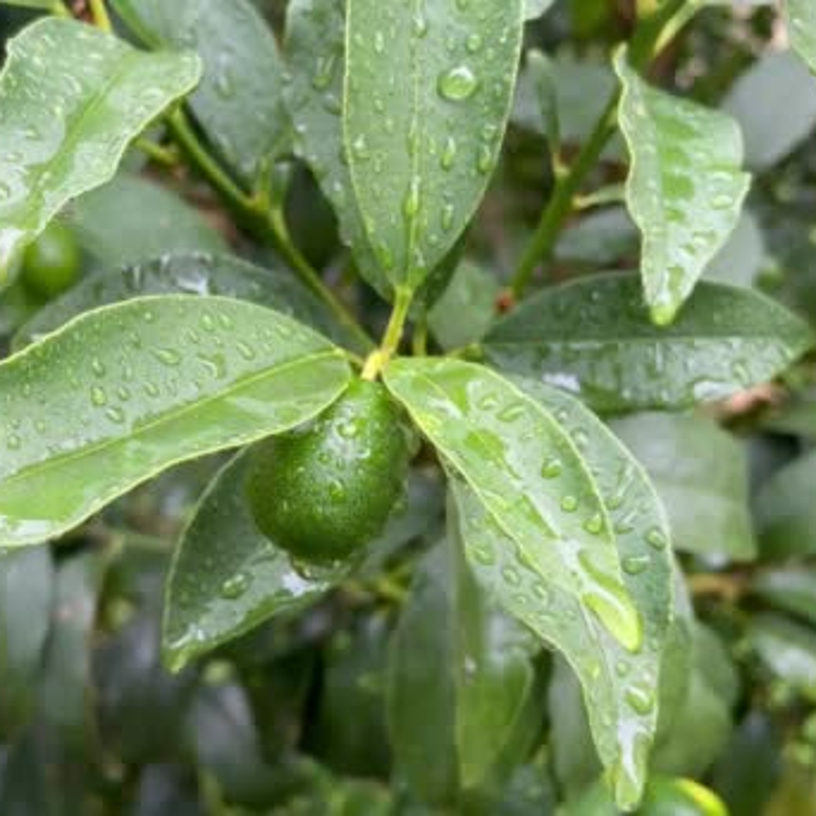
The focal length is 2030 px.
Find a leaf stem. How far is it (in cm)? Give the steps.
Location: (390, 335)
Opposite edges: (371, 378), (411, 289)
Span in pixels = sqrt((411 - 371)^2 + (378 - 289)^2) = 98 px
True span ≈ 1.3 cm
Depth = focal length * true span / span in pixels = 2030 * 1.3 / 98 = 26.9 cm
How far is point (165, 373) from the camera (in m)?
0.24
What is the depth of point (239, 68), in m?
0.32
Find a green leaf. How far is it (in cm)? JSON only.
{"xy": [75, 430], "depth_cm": 23.6}
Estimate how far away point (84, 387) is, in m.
0.24
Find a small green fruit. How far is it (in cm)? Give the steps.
Location: (332, 478)
Opposite edges: (275, 542), (394, 404)
Span in pixels = sqrt((394 - 275)^2 + (542 - 404)^2) = 182 px
True span ≈ 2.3 cm
Depth = focal length * true span / span in pixels = 2030 * 2.3 / 182 = 25.7 cm
